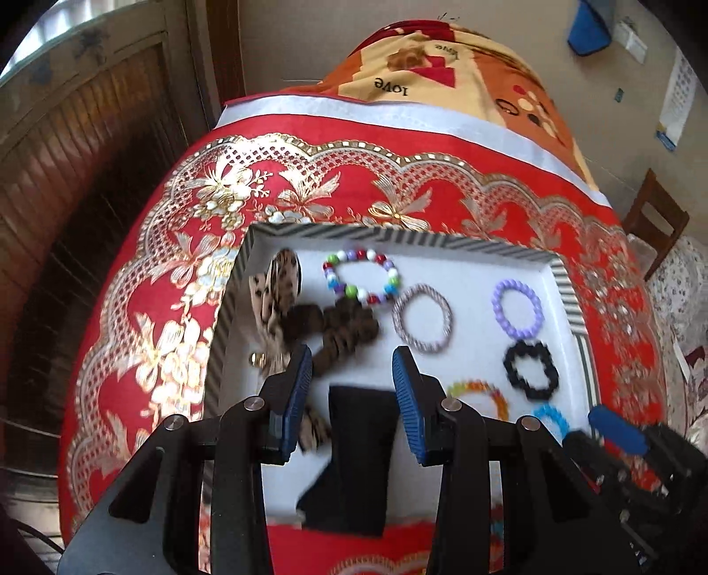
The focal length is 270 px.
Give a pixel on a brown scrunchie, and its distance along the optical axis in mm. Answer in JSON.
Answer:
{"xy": [340, 330], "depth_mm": 196}

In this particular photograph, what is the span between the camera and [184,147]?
458mm

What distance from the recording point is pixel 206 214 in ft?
0.900

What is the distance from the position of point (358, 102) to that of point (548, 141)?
328 millimetres

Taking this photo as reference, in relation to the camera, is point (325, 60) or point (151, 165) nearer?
point (151, 165)

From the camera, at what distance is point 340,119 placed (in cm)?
31.1

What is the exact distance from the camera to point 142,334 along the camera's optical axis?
0.199 meters

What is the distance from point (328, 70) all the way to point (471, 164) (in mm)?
469

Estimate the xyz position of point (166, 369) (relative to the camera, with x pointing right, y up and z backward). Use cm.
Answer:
(-15.7, -6.8, -18.7)

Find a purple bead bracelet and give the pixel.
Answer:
[517, 308]

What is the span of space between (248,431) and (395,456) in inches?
5.80

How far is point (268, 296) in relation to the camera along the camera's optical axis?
0.188 metres

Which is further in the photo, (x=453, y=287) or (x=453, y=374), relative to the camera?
(x=453, y=287)

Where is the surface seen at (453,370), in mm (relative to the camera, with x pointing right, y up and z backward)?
(85, -67, -207)

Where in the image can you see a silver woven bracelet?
(422, 325)

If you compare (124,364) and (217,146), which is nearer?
(124,364)

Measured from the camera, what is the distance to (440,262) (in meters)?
0.261

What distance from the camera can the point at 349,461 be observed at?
12.8cm

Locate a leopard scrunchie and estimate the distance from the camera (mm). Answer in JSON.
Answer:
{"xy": [277, 288], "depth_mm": 182}

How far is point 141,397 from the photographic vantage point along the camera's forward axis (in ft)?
0.560

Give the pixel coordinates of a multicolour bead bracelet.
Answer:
(361, 276)
